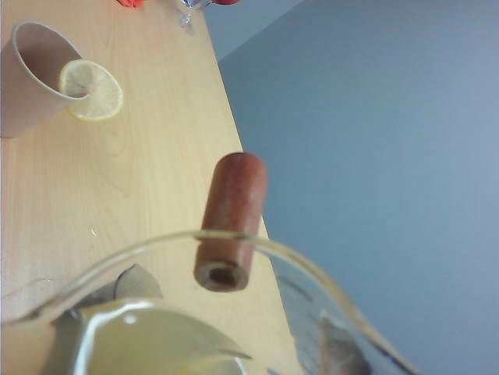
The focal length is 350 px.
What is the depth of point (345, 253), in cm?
165.0
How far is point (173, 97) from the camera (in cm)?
66.9
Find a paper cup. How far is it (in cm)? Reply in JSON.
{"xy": [31, 78], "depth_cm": 28.0}
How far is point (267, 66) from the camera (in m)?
2.318
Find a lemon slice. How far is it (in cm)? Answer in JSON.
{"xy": [92, 89], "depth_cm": 33.0}
